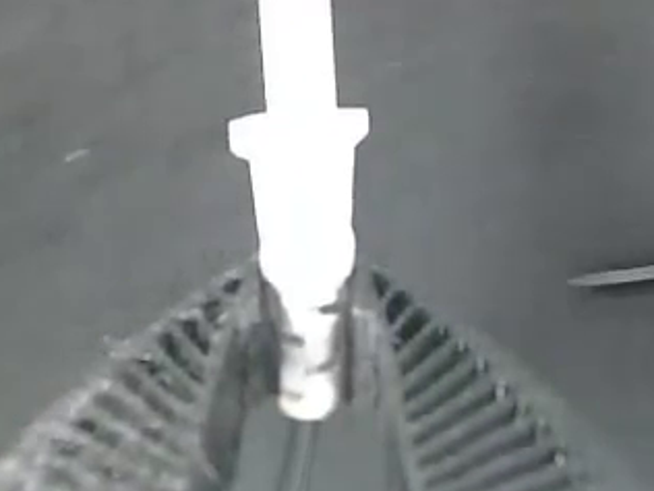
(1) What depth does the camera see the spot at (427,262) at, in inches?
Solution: In camera coordinates, the spot at (427,262) has a depth of 7.3 in.
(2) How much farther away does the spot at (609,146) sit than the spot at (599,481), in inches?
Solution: Subtracting the depth of the spot at (599,481) from that of the spot at (609,146) gives 3.7 in.
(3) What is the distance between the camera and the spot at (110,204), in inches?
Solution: From the viewpoint of this photo, the spot at (110,204) is 7.4 in away.
